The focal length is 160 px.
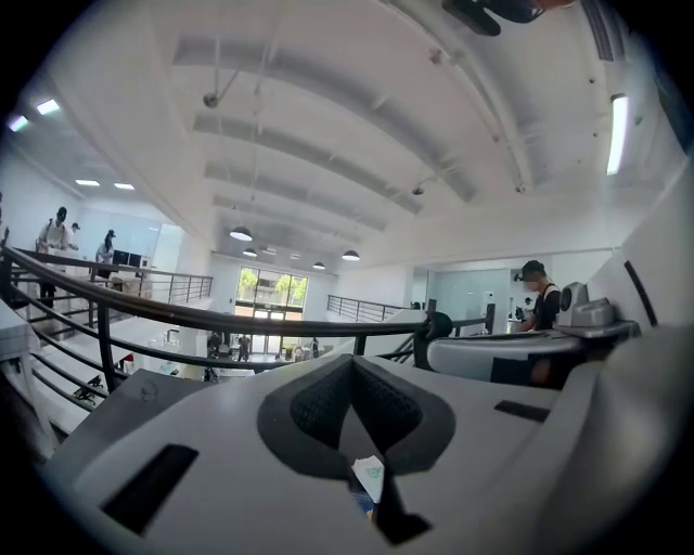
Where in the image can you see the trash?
(369,477)

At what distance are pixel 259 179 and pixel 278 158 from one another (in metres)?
1.095

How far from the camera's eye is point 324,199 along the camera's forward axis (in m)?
4.603

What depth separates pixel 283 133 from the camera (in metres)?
2.380

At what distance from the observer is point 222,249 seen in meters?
5.548

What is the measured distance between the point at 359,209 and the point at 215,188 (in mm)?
4413

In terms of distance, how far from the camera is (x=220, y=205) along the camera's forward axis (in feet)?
13.779

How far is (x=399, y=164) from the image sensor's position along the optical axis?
2881 millimetres

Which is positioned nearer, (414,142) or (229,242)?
(414,142)

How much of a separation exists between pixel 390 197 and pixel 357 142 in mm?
1706

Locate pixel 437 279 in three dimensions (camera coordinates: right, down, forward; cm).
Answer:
(321.0, 14.7, 559.3)

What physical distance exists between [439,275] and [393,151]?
4.524 metres

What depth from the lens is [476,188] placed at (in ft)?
9.516

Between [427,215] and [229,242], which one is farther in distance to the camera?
[229,242]

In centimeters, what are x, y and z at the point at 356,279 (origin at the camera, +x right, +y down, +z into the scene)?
(26.3, 16.0, 654.3)

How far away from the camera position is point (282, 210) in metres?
4.983

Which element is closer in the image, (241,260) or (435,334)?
(435,334)

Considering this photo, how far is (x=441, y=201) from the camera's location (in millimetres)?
3692
